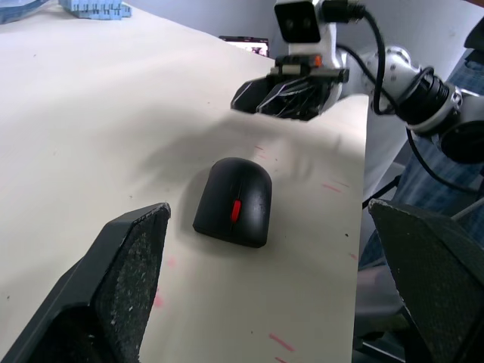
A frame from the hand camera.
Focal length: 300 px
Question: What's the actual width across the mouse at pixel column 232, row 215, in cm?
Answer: 5.6 centimeters.

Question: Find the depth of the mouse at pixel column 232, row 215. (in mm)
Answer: 219 millimeters.

